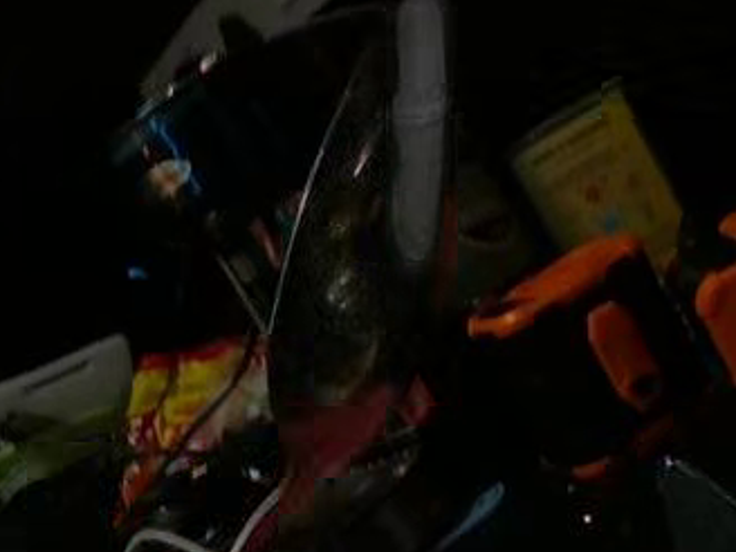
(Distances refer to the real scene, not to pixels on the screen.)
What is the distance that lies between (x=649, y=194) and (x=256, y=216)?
210mm

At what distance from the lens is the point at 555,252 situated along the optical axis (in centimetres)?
51.2

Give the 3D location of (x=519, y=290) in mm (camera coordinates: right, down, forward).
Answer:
(73, 7, 443)

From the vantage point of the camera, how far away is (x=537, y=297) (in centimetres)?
40.8

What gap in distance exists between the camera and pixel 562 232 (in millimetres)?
509

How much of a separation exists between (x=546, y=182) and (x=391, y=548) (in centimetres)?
22.0

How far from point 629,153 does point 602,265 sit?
0.109 metres

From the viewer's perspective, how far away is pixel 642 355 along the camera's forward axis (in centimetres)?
40.0

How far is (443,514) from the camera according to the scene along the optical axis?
42.9cm

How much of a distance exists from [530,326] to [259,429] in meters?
0.312

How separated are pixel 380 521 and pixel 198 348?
1.434 feet

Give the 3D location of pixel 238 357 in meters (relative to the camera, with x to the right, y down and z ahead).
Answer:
(-0.115, 0.071, 0.785)

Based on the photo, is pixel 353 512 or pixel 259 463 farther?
pixel 259 463

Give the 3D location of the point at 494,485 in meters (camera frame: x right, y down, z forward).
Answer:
(0.063, 0.104, 0.447)

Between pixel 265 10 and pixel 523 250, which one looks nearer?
pixel 523 250

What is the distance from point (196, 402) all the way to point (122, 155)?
14.61 inches

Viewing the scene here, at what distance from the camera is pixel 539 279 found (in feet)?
1.467

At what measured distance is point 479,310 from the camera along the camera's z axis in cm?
44.6

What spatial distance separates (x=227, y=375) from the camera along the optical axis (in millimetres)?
771

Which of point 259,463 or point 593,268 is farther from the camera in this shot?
point 259,463

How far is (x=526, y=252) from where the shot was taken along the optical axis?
0.497m
